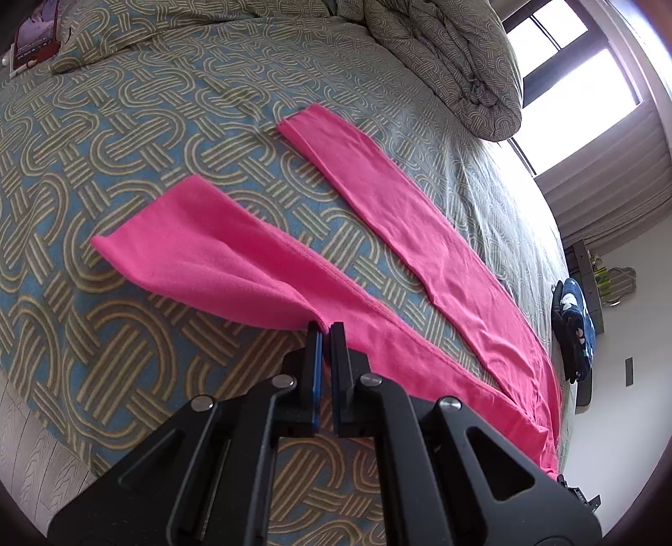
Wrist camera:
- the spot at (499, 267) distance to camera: 39 cm.
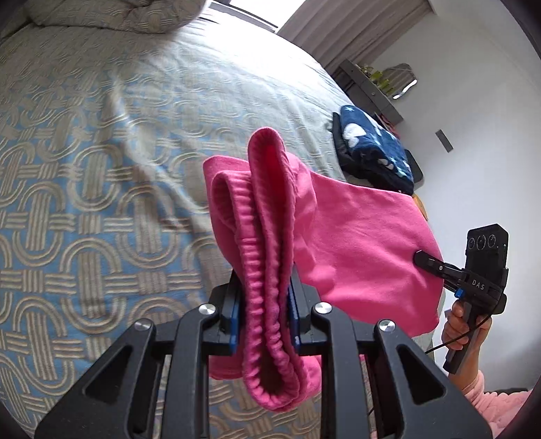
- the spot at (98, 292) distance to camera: 13 cm.
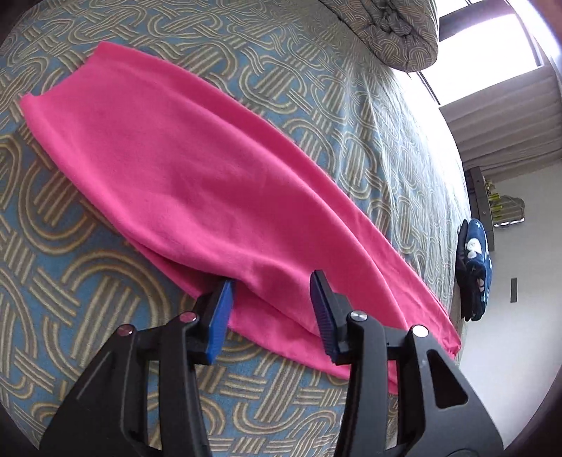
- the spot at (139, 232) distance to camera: 10 cm.
